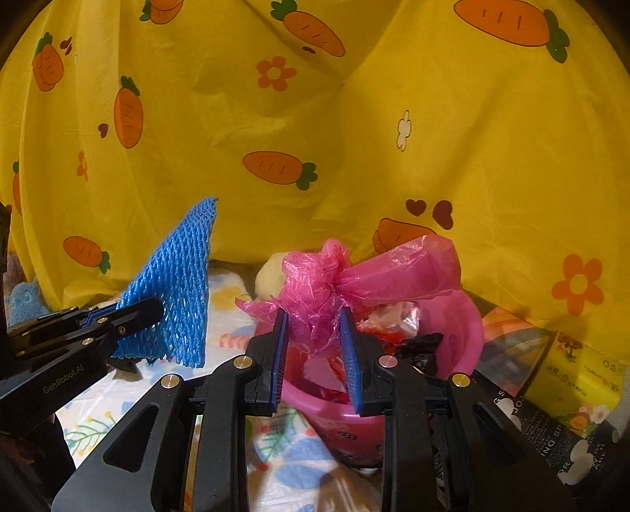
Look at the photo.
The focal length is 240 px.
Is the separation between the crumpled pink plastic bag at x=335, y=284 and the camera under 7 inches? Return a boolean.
true
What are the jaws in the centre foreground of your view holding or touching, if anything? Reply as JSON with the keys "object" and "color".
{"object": "plastic bag", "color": "pink"}
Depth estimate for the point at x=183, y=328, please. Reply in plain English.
Roughly 5.5 inches.
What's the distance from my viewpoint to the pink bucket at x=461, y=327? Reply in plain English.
The depth is 8.4 inches.
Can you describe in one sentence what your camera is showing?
Black gripper jaws are at a crumpled plastic bag over a pink bucket, with a second gripper holding blue mesh material on the left and a yellow carrot-patterned cloth behind.
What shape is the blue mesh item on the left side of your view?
It is roughly triangular, narrowing to a point at the top.
